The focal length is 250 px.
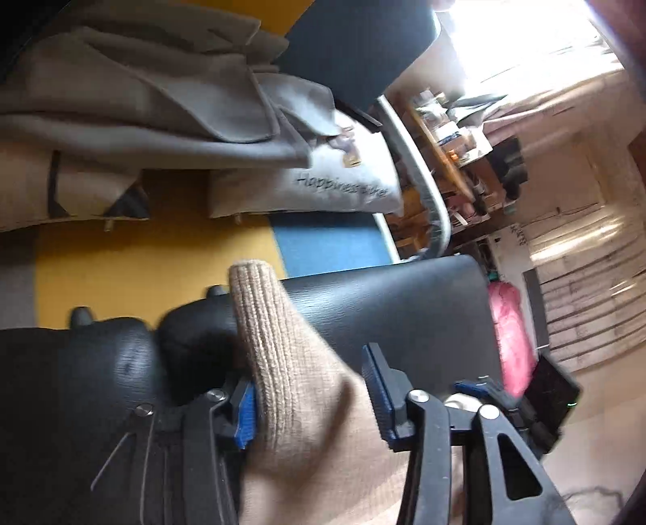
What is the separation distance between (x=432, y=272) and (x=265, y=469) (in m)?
0.357

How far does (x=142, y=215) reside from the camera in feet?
0.793

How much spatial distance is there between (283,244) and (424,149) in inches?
35.26

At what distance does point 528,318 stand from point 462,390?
9.951 feet

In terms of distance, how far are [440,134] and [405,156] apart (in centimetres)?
54.9

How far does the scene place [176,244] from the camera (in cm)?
29.3

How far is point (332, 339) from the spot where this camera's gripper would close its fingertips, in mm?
53

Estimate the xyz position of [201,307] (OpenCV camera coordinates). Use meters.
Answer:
(-0.069, 0.015, 0.135)

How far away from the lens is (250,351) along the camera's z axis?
9.8 cm

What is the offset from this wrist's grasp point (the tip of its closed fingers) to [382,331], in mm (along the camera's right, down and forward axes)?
(61, 13, 95)

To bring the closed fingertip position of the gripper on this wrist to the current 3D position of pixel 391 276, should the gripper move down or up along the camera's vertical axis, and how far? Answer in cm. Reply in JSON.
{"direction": "up", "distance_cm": 4.0}

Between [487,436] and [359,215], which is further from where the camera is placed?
[359,215]

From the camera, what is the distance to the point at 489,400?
22.5 centimetres

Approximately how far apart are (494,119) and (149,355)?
169.4 cm

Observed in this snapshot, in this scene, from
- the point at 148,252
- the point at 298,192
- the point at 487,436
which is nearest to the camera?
the point at 487,436

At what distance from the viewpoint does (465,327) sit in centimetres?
41.8

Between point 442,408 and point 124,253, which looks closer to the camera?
point 442,408

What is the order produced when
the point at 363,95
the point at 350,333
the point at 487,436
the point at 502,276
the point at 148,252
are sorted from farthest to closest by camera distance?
the point at 502,276 > the point at 363,95 > the point at 148,252 > the point at 350,333 > the point at 487,436

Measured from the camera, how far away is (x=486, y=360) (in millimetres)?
497

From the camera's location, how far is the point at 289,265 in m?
0.422

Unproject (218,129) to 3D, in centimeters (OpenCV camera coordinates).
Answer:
(-12.2, -18.5, 24.5)

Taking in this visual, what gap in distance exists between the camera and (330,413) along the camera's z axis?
115 mm

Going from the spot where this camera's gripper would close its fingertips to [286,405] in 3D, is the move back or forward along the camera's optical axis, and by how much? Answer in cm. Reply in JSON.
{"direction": "back", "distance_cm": 3.3}

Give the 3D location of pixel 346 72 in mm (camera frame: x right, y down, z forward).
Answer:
(69, -504, 440)

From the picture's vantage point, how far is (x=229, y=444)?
2.49 inches

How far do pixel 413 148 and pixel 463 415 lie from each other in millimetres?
709
